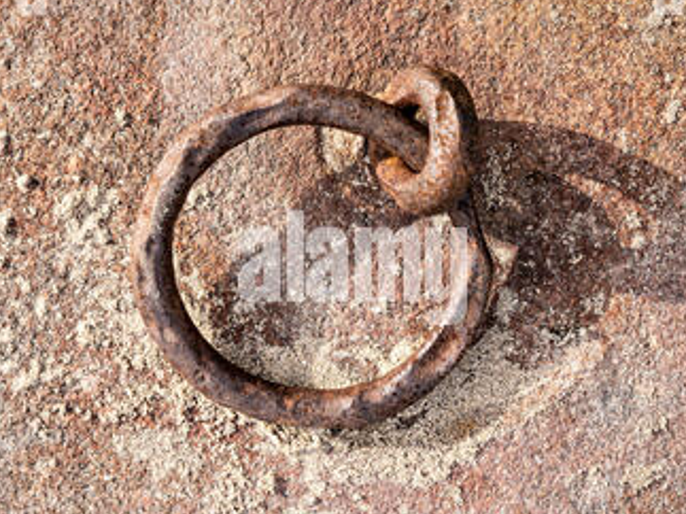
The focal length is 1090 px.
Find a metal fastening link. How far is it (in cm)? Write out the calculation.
Location: (391, 175)
Endpoints: (183, 374), (468, 94)
Apparent span = sqrt((468 - 183)^2 + (374 - 94)^2) = 400 px
True span: about 13.5 cm
Depth = focal length * true span / apparent span = 1090 * 13.5 / 400 = 36.8 cm
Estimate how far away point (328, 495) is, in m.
0.409
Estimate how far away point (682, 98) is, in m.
0.400
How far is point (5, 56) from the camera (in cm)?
40.3
